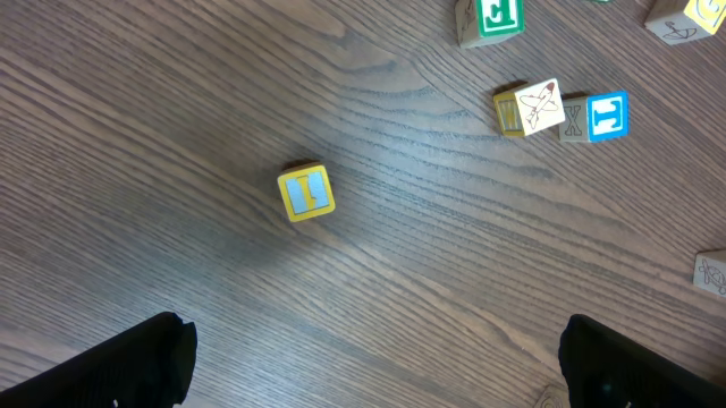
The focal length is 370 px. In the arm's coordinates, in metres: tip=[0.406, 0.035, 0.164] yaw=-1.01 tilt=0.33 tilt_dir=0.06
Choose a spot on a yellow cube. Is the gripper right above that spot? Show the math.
Yellow cube: pixel (303, 181)
Spot straight below the gripper: (324, 213)
Gap right in the picture ≈ -0.015 m
Gap up in the picture ≈ 0.026 m
Picture right, in the arm's axes = (cos(yaw), sin(yaw)) = (cos(-1.01), sin(-1.01)) = (0.532, -0.847)
Picture up, in the arm's axes = (-sin(yaw), cos(yaw)) = (0.847, 0.532)
Move = gap right * picture right + gap up * picture up = -0.015 * (0.532, -0.847) + 0.026 * (0.847, 0.532) = (0.014, 0.027) m
Target = tip + move = (0.406, 0.035) + (0.014, 0.027) = (0.420, 0.062) m
Length of the move = sqrt(0.014^2 + 0.027^2) = 0.030 m
Lined up (within 0.02 m)? 0.030 >= 0.02, so no
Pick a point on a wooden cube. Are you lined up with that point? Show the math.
Wooden cube: pixel (490, 18)
Spot straight below the gripper: (324, 213)
Gap right in the picture ≈ 0.100 m
Gap up in the picture ≈ 0.125 m
Picture right, in the arm's axes = (cos(yaw), sin(yaw)) = (cos(-1.01), sin(-1.01)) = (0.532, -0.847)
Picture up, in the arm's axes = (-sin(yaw), cos(yaw)) = (0.847, 0.532)
Move = gap right * picture right + gap up * picture up = 0.100 * (0.532, -0.847) + 0.125 * (0.847, 0.532) = (0.159, -0.018) m
Target = tip + move = (0.406, 0.035) + (0.159, -0.018) = (0.565, 0.017) m
Length of the move = sqrt(0.159^2 + (-0.018)^2) = 0.160 m
Lined up (within 0.02 m)? 0.160 >= 0.02, so no
